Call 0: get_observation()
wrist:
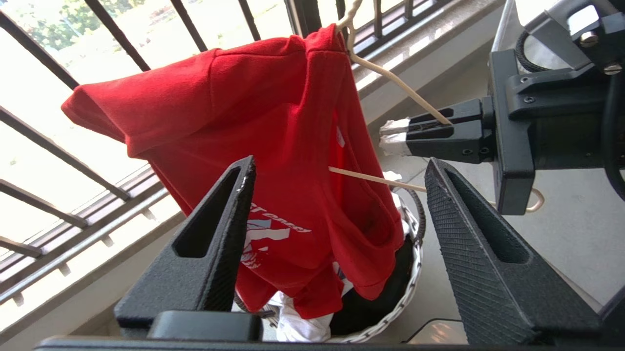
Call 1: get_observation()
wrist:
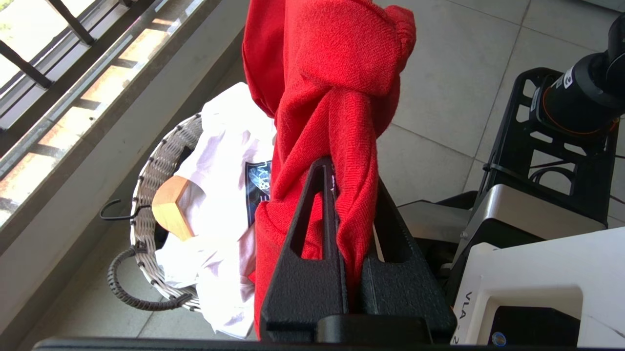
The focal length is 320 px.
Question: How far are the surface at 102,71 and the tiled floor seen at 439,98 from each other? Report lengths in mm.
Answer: 973 millimetres

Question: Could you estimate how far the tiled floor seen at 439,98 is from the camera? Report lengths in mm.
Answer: 1063 millimetres

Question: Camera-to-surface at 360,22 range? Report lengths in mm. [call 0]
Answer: 1056 millimetres

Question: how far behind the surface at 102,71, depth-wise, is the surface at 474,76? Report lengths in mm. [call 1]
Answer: 348 millimetres

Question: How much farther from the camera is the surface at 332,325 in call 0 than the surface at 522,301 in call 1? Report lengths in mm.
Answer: 373 millimetres

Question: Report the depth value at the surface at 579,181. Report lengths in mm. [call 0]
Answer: 1020 millimetres

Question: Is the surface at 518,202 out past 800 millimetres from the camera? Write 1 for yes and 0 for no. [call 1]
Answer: 0

